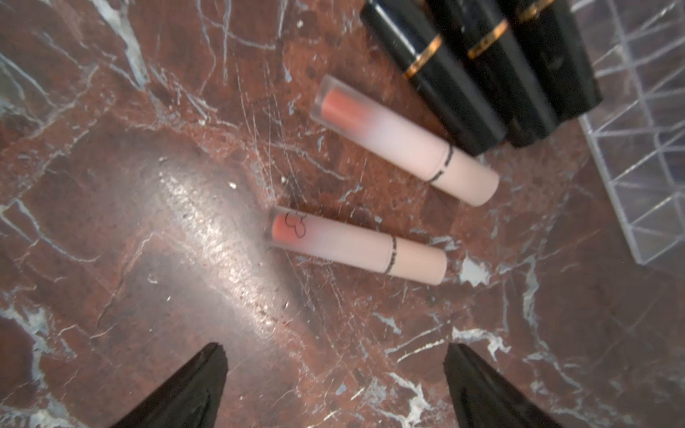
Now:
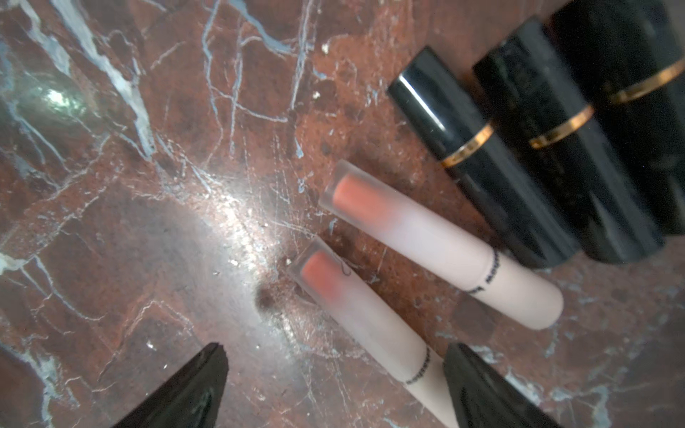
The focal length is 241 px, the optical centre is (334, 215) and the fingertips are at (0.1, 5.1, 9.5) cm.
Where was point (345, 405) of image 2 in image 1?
[340, 306]
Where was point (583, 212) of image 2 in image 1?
[507, 108]
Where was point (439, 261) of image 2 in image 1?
[409, 154]
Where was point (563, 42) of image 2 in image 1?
out of view
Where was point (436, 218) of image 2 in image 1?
[404, 121]
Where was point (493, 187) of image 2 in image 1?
[445, 90]
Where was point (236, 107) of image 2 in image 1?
[227, 35]
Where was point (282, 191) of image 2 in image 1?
[274, 114]
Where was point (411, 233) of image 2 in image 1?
[386, 135]
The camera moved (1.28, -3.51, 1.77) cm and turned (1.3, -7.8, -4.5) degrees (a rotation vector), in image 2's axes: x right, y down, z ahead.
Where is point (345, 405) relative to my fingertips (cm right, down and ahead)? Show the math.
Same point in image 1: (340, 306)
Lens distortion: small
Without the rotation = (340, 306) rotated by (-1.3, 7.8, 4.5) degrees = (366, 315)
Shift in y = 315 - 405 = -90 px
Pixels from centre = 315 - 215 = 100 px
Depth = (focal length * move down - pixels from centre * move ahead) / shift = (241 * (-3.51) - 100 * 1.77) / (-90) = (-845.91 - 177) / (-90) = -1022.91 / (-90) = 11.4 cm
Right of the camera ≈ 0.5 cm
Down from the camera ≈ 8.4 cm
Offset = (right, down, depth) - fingertips = (0.5, 8.4, 11.4) - (0.1, 5.1, 9.5) = (0.4, 3.3, 1.9) cm
Between the fingers? no
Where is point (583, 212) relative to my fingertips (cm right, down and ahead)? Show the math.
Same point in image 1: (507, 108)
Lens distortion: small, but non-square pixels can throw off triangulation
Estimated depth ≈ 8.0 cm
Right of the camera = (x - centre x) * depth / focal length = (583 - 334) * 8.0 / 241 = 8.3 cm
Down from the camera = (y - centre y) * depth / focal length = (212 - 215) * 8.0 / 241 = -0.1 cm
Offset = (right, down, depth) - fingertips = (8.3, -0.1, 8.0) - (0.1, 5.1, 9.5) = (8.2, -5.2, -1.5) cm
Between the fingers? no
